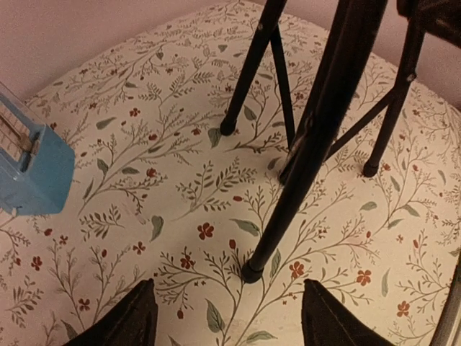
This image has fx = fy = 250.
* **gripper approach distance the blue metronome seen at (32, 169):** 11.4 cm
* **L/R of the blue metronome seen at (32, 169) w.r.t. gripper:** left
